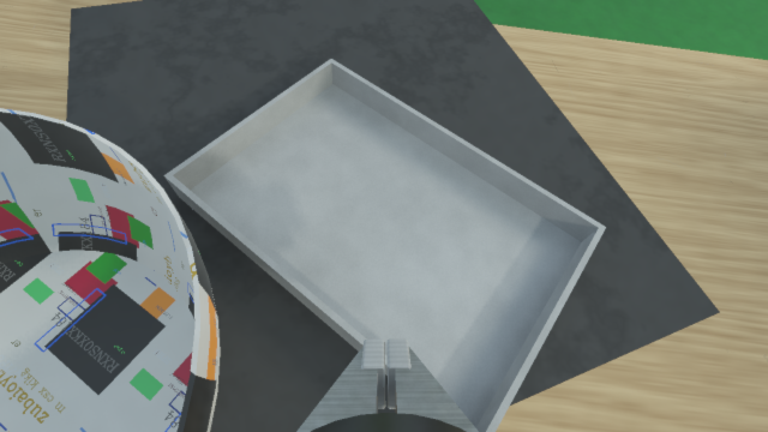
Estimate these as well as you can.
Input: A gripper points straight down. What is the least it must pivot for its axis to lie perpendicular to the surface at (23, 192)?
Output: 72°
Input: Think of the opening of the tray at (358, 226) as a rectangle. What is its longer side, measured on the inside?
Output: 8.1 in
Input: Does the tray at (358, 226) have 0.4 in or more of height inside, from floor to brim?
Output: Yep
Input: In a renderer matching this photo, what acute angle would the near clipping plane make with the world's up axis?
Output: 60°
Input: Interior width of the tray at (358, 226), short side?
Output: 5.2 in
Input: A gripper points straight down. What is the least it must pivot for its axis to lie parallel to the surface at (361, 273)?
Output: 90°
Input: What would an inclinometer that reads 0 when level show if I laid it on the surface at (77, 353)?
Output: 0°
